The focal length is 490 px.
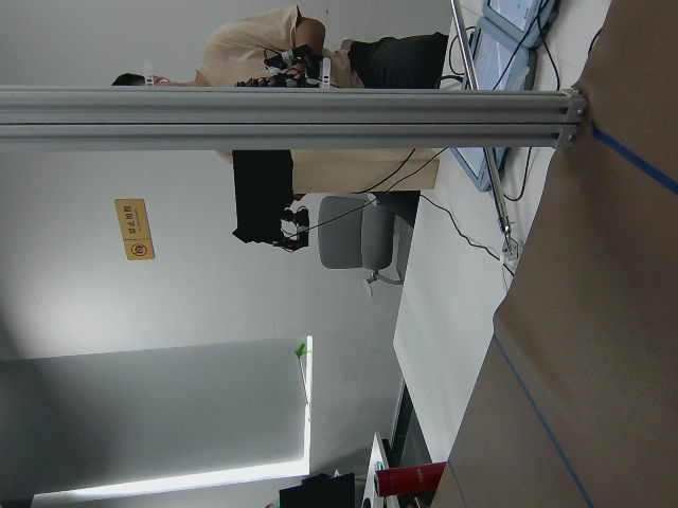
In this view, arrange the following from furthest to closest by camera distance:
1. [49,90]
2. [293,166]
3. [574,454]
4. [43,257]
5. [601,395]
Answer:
[43,257] > [293,166] > [574,454] > [601,395] > [49,90]

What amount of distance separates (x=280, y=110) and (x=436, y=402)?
112.6 cm

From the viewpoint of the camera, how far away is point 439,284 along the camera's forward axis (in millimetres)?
1361

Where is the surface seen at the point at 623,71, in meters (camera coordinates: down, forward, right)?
(-0.195, 0.525, 0.305)

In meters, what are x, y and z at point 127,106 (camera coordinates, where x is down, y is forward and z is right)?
(-0.148, 0.497, -0.216)

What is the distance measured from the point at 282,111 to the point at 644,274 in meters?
0.421

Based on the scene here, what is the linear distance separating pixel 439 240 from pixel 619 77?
32.59 inches

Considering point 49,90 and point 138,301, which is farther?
point 138,301

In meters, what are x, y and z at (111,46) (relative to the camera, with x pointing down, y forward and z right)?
(-0.921, 2.178, -1.018)

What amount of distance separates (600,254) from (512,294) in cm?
21.3

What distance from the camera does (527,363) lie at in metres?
0.748

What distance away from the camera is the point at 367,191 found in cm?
134.0

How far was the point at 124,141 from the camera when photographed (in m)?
0.514

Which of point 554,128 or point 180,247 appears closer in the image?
point 554,128

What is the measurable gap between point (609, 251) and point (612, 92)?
0.178 m

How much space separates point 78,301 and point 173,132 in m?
2.805

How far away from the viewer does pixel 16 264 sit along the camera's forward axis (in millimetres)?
2718

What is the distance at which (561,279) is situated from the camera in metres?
0.651

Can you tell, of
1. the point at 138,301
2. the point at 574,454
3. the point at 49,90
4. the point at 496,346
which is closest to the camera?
the point at 49,90

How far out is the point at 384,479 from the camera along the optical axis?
4.061 ft

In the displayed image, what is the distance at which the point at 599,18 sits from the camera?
70.0 cm

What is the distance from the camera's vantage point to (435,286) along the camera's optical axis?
1388 millimetres

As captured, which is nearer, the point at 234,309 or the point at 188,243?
the point at 188,243
